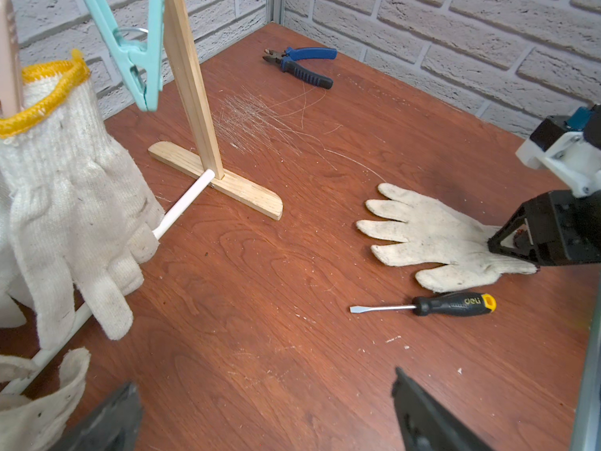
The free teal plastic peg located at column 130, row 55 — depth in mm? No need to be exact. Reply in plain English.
Estimated at 156 millimetres.
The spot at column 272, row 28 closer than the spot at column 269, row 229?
no
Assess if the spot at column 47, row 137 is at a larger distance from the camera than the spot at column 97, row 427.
yes
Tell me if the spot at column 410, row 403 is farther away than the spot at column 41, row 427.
no
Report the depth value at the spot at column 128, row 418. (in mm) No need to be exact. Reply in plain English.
Somewhere near 72 millimetres.
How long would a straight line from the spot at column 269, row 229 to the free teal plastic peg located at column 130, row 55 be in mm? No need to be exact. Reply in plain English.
Looks like 232 millimetres.
